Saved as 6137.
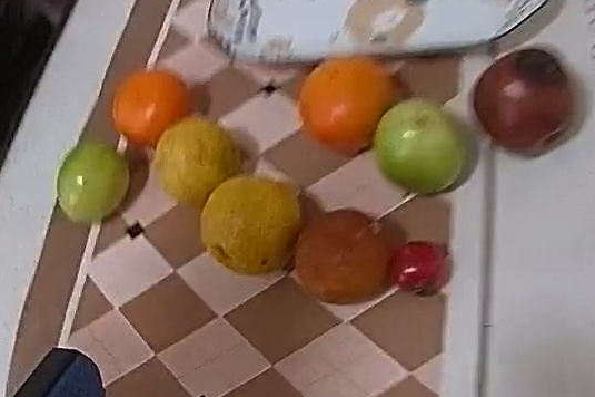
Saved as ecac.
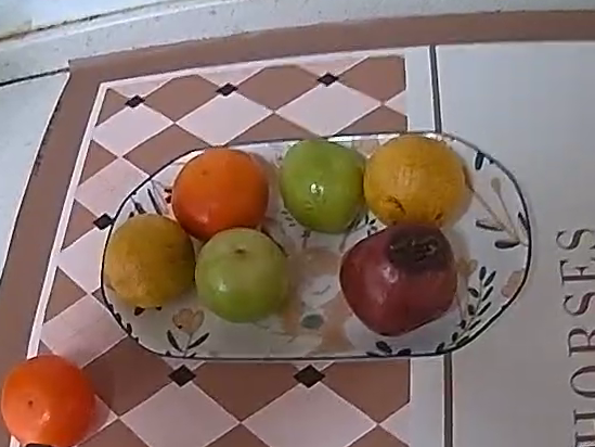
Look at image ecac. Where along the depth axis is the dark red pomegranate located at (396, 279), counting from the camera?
13.8 inches

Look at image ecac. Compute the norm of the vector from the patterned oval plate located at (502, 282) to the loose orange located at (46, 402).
11.2 inches

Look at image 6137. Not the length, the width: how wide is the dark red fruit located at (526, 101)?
2.5 inches

